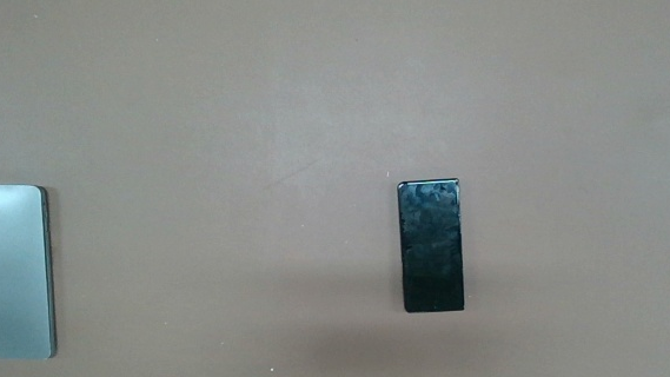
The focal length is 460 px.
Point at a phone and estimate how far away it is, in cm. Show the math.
Location: (429, 203)
Opposite edges: (428, 181), (435, 311)
Apparent span = √((435 - 428)² + (311 - 181)²) = 130 px
Physical span ≈ 15.6 cm
Depth = focal length · physical span / apparent span = 460 · 15.6 / 130 = 55.2 cm
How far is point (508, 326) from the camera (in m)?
0.557
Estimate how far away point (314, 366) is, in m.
0.562
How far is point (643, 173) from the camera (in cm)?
53.6
